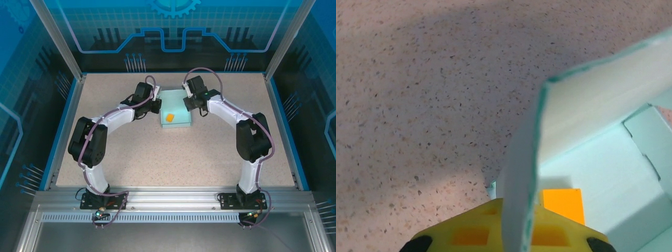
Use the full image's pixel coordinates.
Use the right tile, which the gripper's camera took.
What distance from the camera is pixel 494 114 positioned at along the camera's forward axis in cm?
22.2

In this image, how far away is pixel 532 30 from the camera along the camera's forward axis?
0.262m

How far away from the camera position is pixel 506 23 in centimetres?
26.1

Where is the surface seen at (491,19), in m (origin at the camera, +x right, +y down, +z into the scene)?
(-0.013, -0.117, 0.260)

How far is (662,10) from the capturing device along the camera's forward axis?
1.003 feet

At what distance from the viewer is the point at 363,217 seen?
0.588 feet

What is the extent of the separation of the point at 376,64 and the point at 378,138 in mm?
74

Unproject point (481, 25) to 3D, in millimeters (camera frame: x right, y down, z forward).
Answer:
(-25, -109, 255)

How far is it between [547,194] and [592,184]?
0.050 metres

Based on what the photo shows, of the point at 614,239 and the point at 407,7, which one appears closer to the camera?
the point at 614,239

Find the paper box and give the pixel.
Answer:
(597, 94)

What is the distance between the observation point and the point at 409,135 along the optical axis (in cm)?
20.4

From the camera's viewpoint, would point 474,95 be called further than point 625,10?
No

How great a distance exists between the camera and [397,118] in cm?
20.8

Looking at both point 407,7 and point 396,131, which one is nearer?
point 396,131

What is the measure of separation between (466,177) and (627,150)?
0.153 metres

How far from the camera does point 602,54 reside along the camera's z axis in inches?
10.47

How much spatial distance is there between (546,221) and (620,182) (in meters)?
0.174
